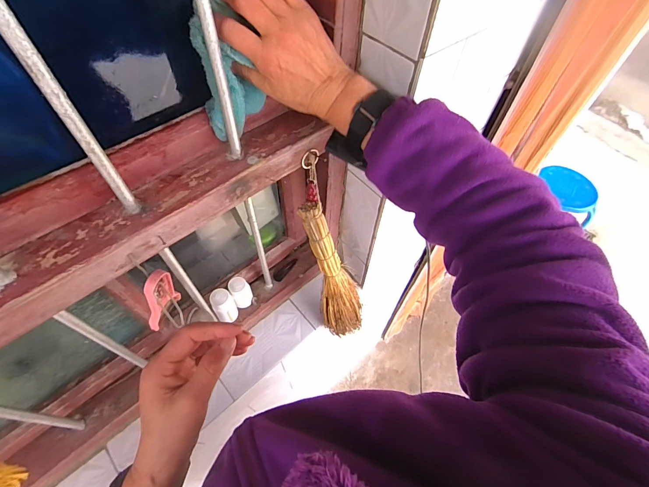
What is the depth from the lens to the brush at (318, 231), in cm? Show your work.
Opposite edges: (306, 152), (348, 334)
True span parallel to the image plane ≈ 32.8 cm
Apparent span = √((348 - 306)² + (334 - 152)²) = 187 px
Focal length ≈ 320 px
Depth = focal length × true span / apparent span = 320 × 32.8 / 187 = 56.1 cm
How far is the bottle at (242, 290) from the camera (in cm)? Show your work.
Opposite edges: (233, 277), (249, 306)
True span parallel to the image plane ≈ 6.4 cm
Apparent span = √((249 - 233)² + (306 - 277)²) = 33 px
Depth = focal length × true span / apparent span = 320 × 6.4 / 33 = 62.1 cm
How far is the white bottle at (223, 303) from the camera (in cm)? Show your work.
Opposite edges: (214, 289), (234, 322)
True span parallel to the image plane ≈ 7.0 cm
Apparent span = √((234 - 214)² + (322 - 289)²) = 39 px
Depth = focal length × true span / apparent span = 320 × 7.0 / 39 = 57.4 cm
